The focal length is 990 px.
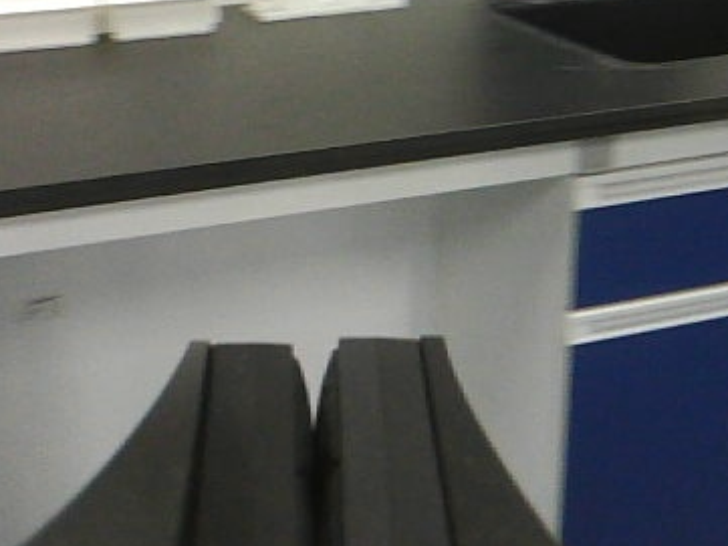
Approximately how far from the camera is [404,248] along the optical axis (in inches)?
52.67

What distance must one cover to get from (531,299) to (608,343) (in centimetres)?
9.4

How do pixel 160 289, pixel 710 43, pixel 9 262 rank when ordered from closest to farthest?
pixel 9 262 → pixel 160 289 → pixel 710 43

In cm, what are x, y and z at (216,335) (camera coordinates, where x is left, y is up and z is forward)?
(18.9, -8.0, 129.5)

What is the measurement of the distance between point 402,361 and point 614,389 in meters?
1.004

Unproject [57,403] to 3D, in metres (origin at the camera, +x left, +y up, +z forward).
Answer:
(0.383, -0.163, 1.264)

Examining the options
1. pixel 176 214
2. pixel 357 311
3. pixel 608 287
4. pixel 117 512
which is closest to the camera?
pixel 117 512

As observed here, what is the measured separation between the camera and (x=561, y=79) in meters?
1.012

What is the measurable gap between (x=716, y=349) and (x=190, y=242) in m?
0.613

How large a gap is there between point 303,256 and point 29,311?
344 mm

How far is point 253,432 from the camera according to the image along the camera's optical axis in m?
0.102

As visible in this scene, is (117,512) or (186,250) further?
(186,250)

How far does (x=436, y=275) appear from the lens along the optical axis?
136.1 cm

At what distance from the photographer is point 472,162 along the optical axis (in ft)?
2.953

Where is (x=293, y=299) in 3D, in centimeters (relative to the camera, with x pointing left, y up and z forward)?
(9.2, -3.4, 131.3)

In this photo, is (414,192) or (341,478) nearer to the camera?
(341,478)

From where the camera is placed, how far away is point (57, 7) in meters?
1.207

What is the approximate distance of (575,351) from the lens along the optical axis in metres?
1.042

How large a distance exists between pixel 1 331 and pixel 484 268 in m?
0.583

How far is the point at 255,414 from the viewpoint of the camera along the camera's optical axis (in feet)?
0.346

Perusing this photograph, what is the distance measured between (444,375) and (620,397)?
1012 mm

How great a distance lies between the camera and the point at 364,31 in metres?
1.243

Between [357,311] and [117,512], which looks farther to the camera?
[357,311]
